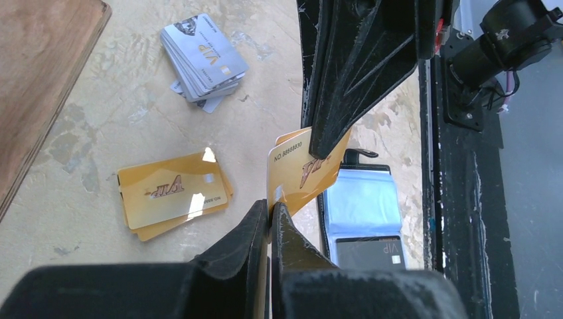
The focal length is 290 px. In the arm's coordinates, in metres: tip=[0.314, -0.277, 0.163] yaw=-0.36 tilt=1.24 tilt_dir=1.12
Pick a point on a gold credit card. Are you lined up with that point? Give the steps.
Gold credit card: pixel (301, 175)
Going straight down, the gripper lands at: (236, 241)
Offset right in the picture ≈ 0.018 m
Offset up in the picture ≈ 0.020 m
Picture right, in the arm's axes = (cos(yaw), sin(yaw)) = (cos(-0.36), sin(-0.36)) = (0.936, -0.352)
Picture up, in the arm's axes = (-sin(yaw), cos(yaw)) = (0.352, 0.936)
Move = offset right * picture right + offset up * picture up = 0.018 * (0.936, -0.352) + 0.020 * (0.352, 0.936) = (0.024, 0.012) m
Target = tip + move = (0.314, -0.277) + (0.024, 0.012) = (0.338, -0.265) m
Length of the move = sqrt(0.024^2 + 0.012^2) = 0.027 m
Lined up (within 0.02 m)? 0.027 >= 0.02, so no
